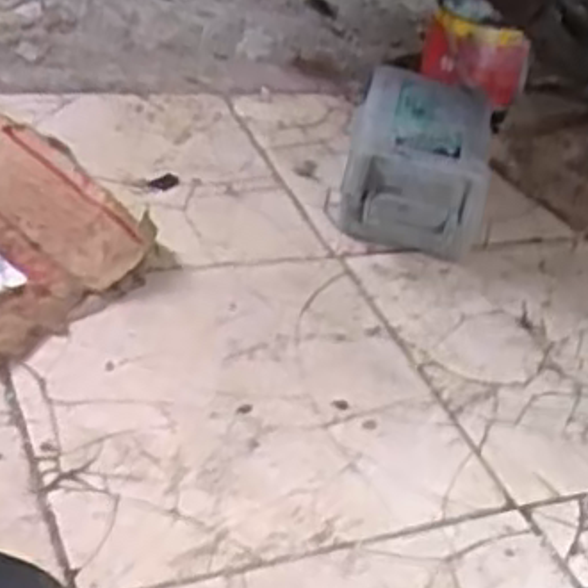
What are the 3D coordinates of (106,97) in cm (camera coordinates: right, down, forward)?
(-23.2, -24.4, 134.1)

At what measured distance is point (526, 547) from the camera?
896mm

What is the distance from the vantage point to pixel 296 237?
3.971ft

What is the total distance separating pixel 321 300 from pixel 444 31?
42.7 centimetres

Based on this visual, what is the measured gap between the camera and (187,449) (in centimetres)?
93.4

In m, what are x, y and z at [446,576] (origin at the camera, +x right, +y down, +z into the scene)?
(0.123, 0.229, 0.857)

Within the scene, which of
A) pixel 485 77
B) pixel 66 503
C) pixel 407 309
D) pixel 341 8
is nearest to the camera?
pixel 66 503

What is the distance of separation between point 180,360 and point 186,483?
0.149m

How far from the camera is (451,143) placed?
1154 millimetres

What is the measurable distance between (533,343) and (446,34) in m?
0.443

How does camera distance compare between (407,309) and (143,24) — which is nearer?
(407,309)

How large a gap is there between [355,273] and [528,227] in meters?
0.240

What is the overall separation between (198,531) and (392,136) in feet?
1.615

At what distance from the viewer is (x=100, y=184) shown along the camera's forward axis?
121.8cm

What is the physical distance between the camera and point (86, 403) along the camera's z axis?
949mm

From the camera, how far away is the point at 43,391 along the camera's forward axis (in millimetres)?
952

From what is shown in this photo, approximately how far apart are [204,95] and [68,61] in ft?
0.614

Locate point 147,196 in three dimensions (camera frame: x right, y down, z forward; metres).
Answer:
(-0.166, -0.110, 1.219)

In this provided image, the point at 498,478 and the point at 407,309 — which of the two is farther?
the point at 407,309

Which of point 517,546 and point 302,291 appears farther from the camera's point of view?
point 302,291

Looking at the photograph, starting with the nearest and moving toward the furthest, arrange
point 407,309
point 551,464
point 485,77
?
1. point 551,464
2. point 407,309
3. point 485,77

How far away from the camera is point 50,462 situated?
893 mm

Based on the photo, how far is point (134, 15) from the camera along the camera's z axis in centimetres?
152.3
